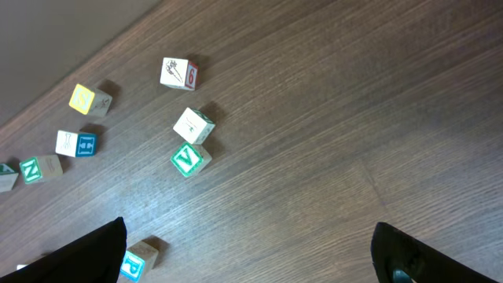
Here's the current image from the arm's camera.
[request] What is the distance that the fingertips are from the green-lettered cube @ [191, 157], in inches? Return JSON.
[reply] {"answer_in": 7.7}
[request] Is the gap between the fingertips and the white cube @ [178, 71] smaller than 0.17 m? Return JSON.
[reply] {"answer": false}
